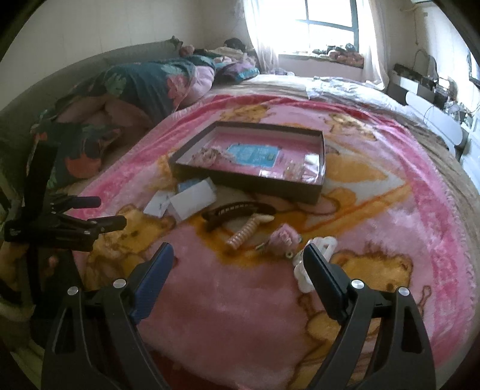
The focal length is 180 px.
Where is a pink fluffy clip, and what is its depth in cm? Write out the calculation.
Location: (284, 241)
Edge pixels: (276, 255), (291, 227)
Size in pixels = sqrt((291 - 276)^2 + (255 - 227)^2) = 32 px
Physical size: about 3.8 cm
Depth = focal length * physical size / size in pixels = 180 * 3.8 / 32 = 21.4 cm
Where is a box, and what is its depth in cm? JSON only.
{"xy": [264, 149], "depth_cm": 41.7}
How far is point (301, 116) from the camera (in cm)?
57.5
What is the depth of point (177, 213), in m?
0.268
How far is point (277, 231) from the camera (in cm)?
21.7
